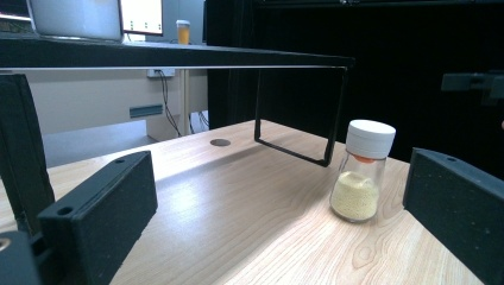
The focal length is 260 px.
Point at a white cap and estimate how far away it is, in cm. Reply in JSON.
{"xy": [370, 140], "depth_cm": 39.6}
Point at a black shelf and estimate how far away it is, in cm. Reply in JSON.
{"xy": [178, 56], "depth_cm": 23.3}
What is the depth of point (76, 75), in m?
1.402
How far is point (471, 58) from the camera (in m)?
0.907
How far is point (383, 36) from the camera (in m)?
1.084
